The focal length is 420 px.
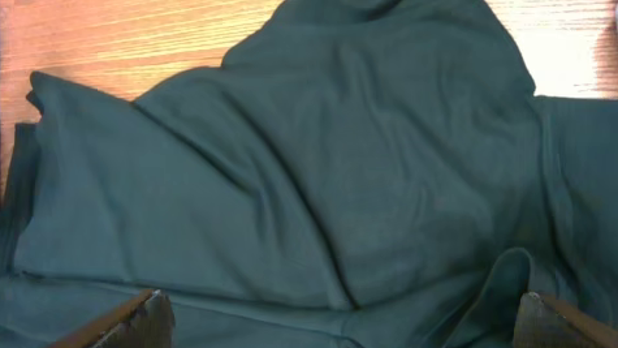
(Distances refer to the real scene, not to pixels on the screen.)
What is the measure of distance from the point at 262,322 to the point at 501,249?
0.202 metres

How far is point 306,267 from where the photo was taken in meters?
0.353

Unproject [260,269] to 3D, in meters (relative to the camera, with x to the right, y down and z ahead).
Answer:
(-0.040, 0.081, 0.369)

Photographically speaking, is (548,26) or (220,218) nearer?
(548,26)

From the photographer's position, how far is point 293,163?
36.8cm

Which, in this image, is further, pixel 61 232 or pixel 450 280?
pixel 61 232

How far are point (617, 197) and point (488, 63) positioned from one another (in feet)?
0.427

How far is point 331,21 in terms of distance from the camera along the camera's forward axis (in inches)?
14.44

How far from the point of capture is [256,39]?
395mm

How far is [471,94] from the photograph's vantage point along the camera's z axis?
314 millimetres

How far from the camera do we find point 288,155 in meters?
0.370

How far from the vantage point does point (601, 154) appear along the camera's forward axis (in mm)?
273

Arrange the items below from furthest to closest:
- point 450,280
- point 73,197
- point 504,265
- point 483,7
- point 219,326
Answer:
point 73,197
point 219,326
point 483,7
point 450,280
point 504,265

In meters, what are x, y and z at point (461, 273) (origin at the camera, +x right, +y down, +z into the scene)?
(0.111, 0.072, 0.302)

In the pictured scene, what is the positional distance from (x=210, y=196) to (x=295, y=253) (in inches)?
3.94

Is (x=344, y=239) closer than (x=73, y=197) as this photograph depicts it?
Yes

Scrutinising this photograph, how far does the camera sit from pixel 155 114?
1.424 ft

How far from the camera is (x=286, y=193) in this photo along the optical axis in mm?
360

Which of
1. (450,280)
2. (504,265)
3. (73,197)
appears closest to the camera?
(504,265)

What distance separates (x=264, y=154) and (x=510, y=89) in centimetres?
20.9

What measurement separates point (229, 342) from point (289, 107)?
0.209 metres

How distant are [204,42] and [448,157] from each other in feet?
0.856

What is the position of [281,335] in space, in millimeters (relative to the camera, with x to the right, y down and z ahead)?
(-22, 133, 356)
